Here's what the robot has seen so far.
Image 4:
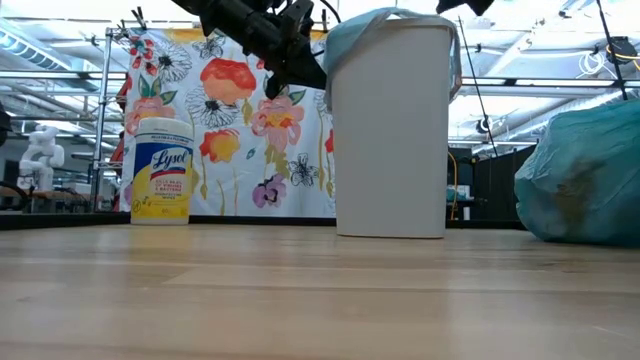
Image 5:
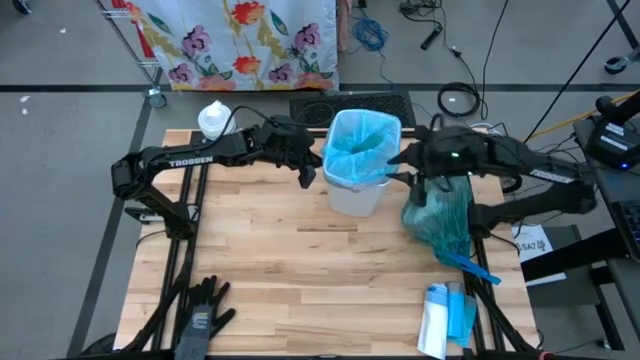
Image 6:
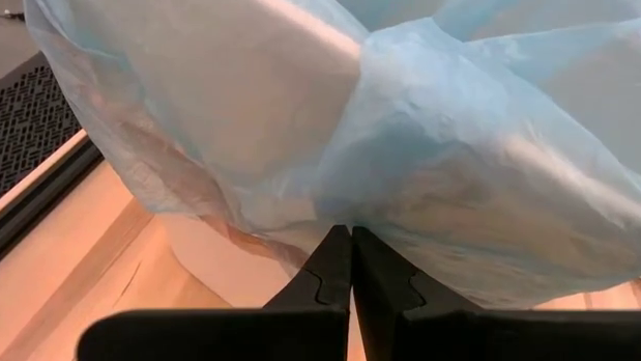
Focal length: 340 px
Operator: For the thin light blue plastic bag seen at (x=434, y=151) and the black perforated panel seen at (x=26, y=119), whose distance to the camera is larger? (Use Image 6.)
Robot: the black perforated panel
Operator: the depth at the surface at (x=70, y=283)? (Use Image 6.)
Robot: roughly 28.0cm
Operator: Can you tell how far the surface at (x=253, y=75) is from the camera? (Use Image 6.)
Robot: roughly 9.7cm
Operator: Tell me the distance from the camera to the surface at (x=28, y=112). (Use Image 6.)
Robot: roughly 63.3cm
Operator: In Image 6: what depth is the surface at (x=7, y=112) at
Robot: roughly 62.3cm
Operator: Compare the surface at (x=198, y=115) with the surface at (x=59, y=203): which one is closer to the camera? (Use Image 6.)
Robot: the surface at (x=198, y=115)
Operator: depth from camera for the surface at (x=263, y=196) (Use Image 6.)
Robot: roughly 11.3cm
